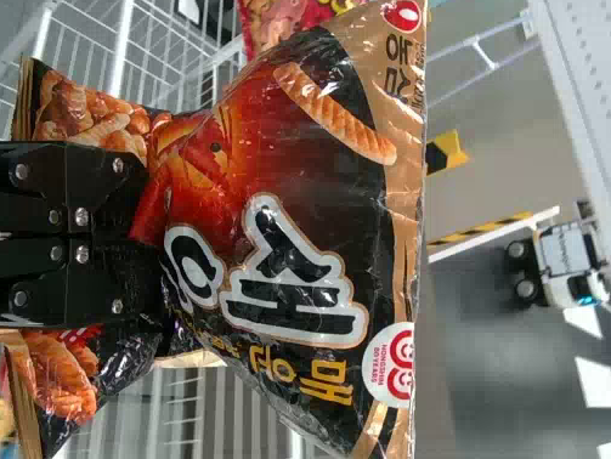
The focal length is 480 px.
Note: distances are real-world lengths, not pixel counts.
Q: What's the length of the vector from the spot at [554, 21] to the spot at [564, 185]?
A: Close to 156.0 cm.
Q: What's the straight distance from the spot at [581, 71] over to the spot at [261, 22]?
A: approx 40.5 cm
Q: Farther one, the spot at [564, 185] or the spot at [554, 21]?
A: The spot at [564, 185] lies farther out.
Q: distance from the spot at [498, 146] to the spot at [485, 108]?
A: Somewhere around 14.4 cm.
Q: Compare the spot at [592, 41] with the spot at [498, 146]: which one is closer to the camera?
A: The spot at [592, 41] sits closer.
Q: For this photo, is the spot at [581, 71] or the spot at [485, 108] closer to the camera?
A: The spot at [581, 71] is nearer the lens.
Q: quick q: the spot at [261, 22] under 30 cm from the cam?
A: No.
